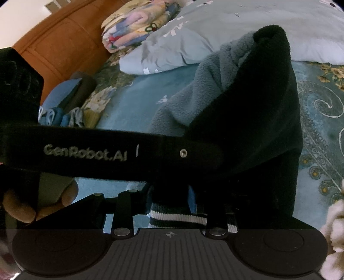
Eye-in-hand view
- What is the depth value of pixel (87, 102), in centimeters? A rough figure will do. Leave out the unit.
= 69
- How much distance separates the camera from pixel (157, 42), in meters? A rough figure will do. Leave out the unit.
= 0.48
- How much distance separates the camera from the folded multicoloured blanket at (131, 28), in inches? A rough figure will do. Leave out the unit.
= 30
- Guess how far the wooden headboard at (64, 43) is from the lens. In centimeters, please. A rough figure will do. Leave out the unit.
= 70
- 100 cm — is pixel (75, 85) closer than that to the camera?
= Yes.
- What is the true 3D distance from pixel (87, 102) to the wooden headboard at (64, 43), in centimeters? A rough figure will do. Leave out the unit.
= 52
